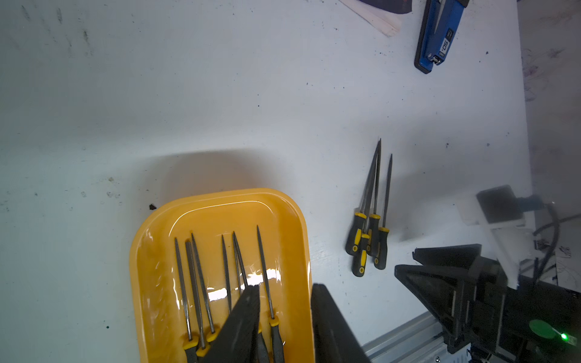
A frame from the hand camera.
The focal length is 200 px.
Q: depth of the spot at pixel column 276, row 12
A: 28 centimetres B: 15 centimetres
A: A
Q: How far is it from the spot at pixel column 256, row 274 over to the spot at pixel column 302, row 281?
A: 5 centimetres B: 7 centimetres
A: B
Q: Length of the straight line joining the spot at pixel column 126, row 252 and the spot at pixel column 276, row 12?
A: 48 centimetres B: 68 centimetres C: 34 centimetres
A: C
Q: Can you tell how far the spot at pixel column 438, row 23 is from the camera?
A: 21 centimetres B: 35 centimetres
A: B
